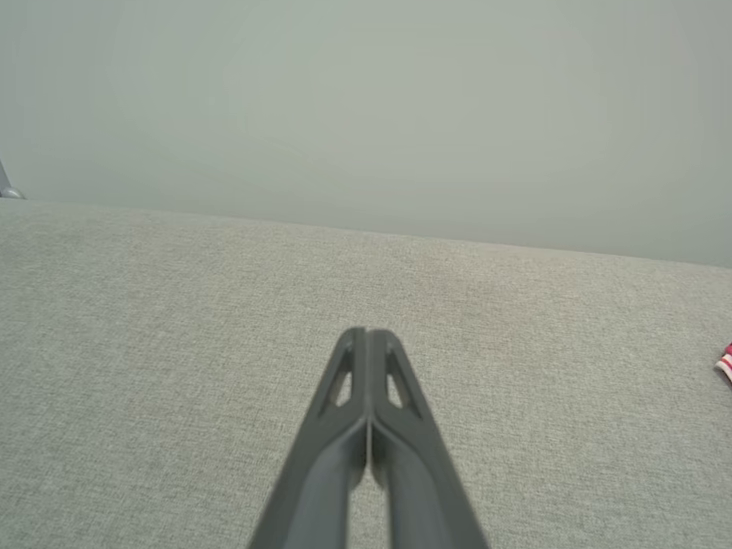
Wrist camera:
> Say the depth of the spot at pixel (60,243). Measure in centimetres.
41.7
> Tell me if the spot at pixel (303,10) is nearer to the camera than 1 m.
yes
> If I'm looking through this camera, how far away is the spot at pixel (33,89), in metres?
0.690
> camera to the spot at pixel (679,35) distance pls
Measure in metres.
0.506
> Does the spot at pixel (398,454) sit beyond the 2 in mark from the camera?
yes
